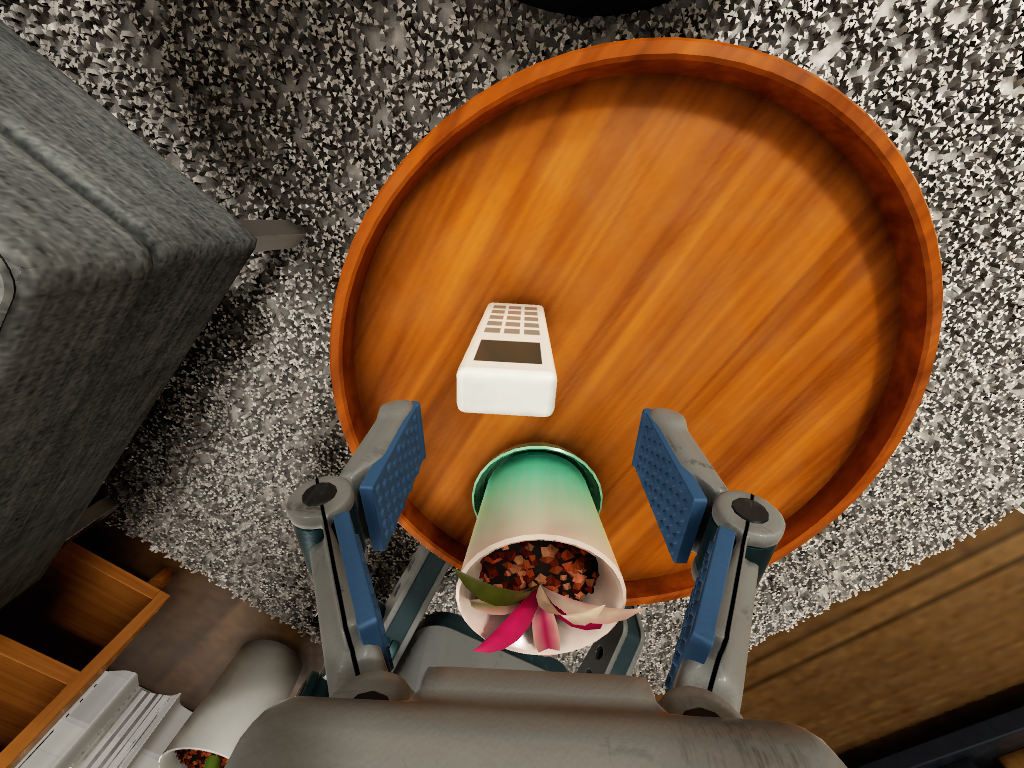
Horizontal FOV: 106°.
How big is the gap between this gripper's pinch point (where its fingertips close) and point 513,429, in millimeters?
212

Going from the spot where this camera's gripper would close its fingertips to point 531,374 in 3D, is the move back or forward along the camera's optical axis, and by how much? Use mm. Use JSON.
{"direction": "forward", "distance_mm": 30}

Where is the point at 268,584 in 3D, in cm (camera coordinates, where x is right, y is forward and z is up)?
(-54.4, 86.3, -44.8)

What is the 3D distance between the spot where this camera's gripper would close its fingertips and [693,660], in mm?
76

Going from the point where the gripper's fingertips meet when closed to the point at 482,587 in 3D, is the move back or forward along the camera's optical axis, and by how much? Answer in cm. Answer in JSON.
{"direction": "forward", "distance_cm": 10.3}

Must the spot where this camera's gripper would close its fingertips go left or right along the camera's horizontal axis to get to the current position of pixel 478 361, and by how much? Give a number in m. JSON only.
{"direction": "left", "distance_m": 0.021}

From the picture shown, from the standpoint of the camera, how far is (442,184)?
0.890 feet

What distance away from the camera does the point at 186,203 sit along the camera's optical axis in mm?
380

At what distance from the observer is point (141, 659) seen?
100.6cm

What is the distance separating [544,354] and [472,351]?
0.035 metres

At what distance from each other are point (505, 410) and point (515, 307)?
0.438 feet

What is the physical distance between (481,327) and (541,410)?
0.262 feet

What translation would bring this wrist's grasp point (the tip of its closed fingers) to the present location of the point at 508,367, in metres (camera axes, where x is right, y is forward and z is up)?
(-0.008, 0.033, 0.028)

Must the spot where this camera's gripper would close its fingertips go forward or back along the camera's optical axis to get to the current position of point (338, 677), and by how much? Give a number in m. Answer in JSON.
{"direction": "back", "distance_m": 0.068}

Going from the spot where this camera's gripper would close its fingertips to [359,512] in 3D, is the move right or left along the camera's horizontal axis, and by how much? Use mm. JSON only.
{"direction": "left", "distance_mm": 48}

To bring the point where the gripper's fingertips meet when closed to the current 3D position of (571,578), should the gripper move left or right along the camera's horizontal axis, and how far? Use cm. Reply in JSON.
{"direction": "right", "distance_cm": 3.8}

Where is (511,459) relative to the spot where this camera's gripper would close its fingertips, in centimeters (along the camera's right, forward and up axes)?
(-0.7, 21.0, -4.6)

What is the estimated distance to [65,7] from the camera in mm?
477

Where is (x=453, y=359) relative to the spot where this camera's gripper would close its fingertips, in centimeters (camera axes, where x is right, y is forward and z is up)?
(-5.5, 18.7, 4.1)

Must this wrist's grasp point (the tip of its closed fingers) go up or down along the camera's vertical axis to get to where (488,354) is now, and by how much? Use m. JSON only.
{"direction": "up", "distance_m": 0.035}
